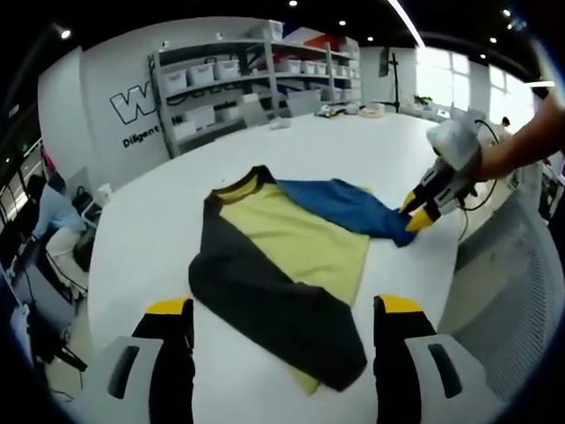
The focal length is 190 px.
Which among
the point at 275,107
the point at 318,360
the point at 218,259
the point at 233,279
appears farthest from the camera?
the point at 275,107

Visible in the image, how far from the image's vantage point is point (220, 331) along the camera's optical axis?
19.5cm

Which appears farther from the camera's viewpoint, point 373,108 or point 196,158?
point 373,108

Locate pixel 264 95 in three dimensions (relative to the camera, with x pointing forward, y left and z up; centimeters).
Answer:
(270.2, 29.4, 189.2)

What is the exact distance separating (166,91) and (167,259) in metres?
2.082

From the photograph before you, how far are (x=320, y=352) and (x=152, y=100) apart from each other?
9.320 feet

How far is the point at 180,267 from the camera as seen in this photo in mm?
287

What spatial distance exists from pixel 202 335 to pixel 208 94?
2954mm

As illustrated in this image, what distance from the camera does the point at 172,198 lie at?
0.506 meters

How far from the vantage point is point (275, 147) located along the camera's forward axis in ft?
2.454

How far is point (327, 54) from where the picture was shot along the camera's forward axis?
2.628 meters

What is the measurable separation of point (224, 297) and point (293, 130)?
944mm

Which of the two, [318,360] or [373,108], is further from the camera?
[373,108]

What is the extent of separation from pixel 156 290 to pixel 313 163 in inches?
20.31

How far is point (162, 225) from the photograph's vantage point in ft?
1.302

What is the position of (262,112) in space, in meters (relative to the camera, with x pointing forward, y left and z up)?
(2.259, 0.270, 1.295)

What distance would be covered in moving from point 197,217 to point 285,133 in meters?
0.699

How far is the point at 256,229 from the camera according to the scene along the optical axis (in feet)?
1.117

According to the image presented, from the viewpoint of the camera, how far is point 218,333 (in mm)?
193

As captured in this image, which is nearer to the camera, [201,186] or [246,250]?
[246,250]

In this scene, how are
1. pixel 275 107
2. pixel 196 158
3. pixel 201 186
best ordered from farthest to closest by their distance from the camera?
pixel 275 107
pixel 196 158
pixel 201 186

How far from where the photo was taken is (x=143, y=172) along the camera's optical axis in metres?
1.999

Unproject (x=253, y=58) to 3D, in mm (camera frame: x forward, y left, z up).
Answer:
(2442, 512, 2612)
